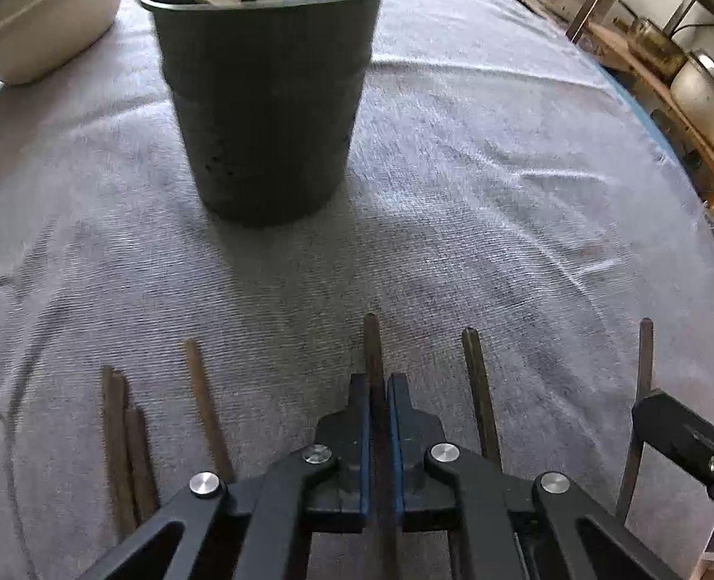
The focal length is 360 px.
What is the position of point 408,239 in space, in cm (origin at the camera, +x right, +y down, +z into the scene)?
(2.3, -2.3, 15.9)

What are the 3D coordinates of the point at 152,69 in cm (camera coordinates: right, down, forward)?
(-14.6, -15.5, 18.7)

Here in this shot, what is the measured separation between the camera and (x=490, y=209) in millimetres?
174

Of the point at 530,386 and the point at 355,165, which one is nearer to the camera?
the point at 530,386

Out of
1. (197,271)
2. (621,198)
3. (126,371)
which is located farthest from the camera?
(621,198)

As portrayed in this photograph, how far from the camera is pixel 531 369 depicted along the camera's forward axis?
0.471ft

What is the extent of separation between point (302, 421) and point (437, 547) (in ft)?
0.242

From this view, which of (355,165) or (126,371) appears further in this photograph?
(355,165)

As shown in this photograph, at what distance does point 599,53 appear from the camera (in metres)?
0.599

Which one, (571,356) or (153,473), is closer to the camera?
(153,473)

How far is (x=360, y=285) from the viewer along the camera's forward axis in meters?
0.147

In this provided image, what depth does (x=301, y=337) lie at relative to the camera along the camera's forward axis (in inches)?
5.32

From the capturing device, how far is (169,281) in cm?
13.5

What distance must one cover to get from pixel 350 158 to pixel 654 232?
0.754 ft

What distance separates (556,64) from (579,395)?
12.84 inches

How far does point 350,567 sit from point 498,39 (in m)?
0.410

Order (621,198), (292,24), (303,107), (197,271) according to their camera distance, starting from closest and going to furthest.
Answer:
(292,24)
(303,107)
(197,271)
(621,198)

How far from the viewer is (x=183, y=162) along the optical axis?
158 mm

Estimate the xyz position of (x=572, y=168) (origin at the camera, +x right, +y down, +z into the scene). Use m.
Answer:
(0.146, -0.084, 0.203)

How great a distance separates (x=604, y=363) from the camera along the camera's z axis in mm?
150

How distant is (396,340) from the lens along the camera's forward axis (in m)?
0.140

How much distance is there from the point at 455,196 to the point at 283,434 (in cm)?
13.7

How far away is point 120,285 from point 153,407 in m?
0.055
